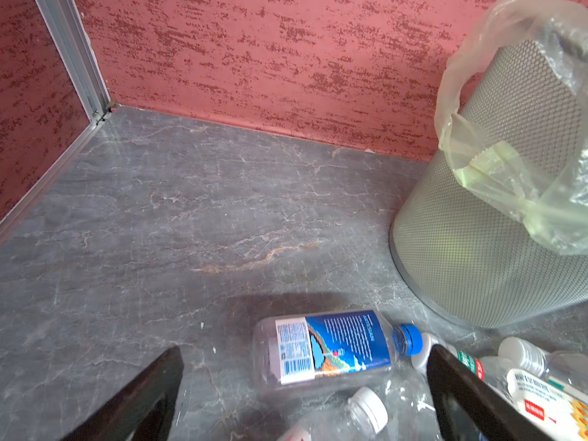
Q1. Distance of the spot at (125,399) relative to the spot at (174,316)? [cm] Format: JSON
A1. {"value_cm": 23.2}

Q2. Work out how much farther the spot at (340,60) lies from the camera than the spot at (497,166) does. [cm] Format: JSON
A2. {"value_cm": 23.6}

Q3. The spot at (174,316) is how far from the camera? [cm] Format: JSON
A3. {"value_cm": 28.0}

